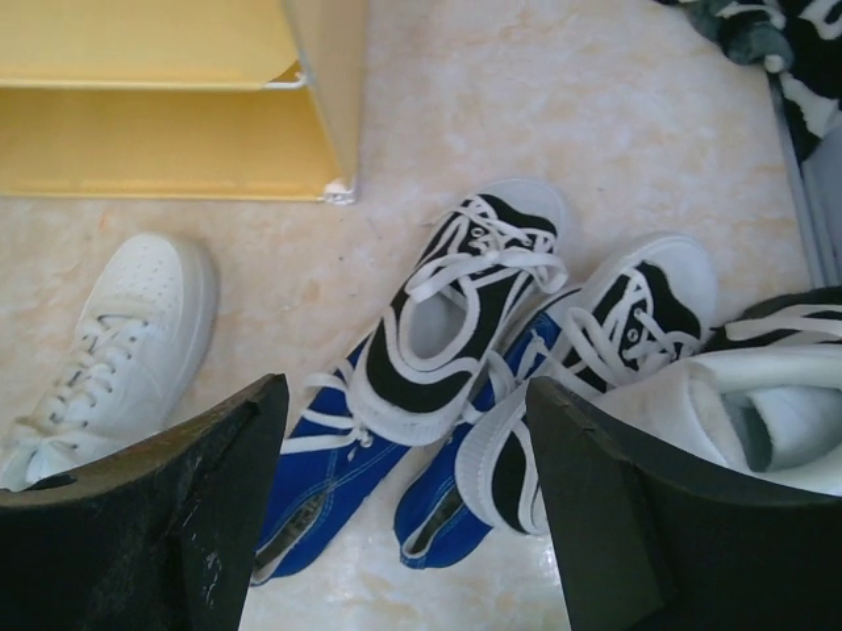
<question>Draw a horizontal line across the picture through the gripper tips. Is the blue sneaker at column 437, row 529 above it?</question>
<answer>No.</answer>
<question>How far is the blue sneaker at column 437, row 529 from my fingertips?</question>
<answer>8.8 in.</answer>
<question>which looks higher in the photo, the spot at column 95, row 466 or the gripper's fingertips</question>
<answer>The gripper's fingertips.</answer>
